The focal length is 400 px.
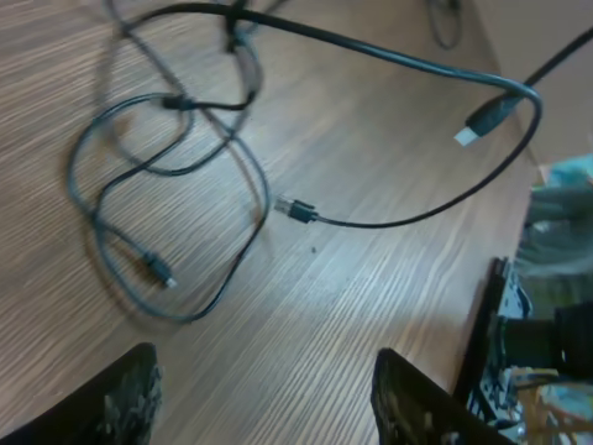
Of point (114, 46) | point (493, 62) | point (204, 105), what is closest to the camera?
point (114, 46)

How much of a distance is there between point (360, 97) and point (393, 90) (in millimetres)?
79

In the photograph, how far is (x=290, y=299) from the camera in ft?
1.07

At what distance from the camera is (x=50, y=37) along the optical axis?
8.84 inches

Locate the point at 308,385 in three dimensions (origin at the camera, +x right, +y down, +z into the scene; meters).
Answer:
(0.009, 0.131, 0.324)

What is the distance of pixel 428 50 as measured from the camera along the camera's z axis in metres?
0.61

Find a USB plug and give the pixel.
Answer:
(477,127)

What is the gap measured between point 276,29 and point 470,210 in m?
0.41

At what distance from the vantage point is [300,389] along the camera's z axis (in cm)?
31.8

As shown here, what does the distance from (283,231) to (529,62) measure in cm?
76.2

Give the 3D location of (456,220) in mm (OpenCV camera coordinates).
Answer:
(223, -2, 574)

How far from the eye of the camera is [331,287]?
0.36 m

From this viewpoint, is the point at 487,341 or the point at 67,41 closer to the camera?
the point at 67,41

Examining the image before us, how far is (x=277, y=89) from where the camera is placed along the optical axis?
0.36m

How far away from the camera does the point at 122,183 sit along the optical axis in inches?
9.54

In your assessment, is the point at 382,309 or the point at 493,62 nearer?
the point at 382,309

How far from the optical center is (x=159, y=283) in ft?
0.82

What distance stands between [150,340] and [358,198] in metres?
0.26
